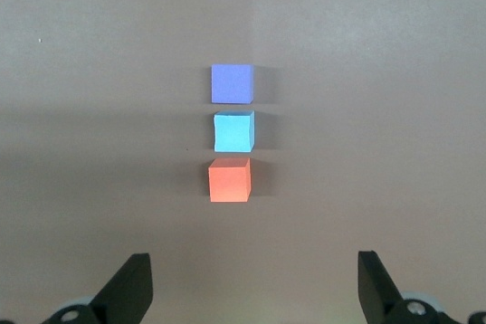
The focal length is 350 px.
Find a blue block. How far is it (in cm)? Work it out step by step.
Position in the image: (234, 125)
Opposite edges: (233, 111), (233, 151)
Size in pixels = 151 - 111 = 40 px
Physical size: about 6.5 cm
Depth = focal length * physical size / size in pixels = 350 * 6.5 / 40 = 56.9 cm
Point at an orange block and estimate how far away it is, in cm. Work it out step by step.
Position in the image: (231, 181)
Opposite edges: (229, 157), (229, 201)
Size in pixels = 201 - 157 = 44 px
Physical size: about 7.5 cm
Depth = focal length * physical size / size in pixels = 350 * 7.5 / 44 = 59.7 cm
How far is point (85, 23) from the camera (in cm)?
59.5
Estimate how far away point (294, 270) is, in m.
0.673
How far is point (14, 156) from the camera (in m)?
0.648
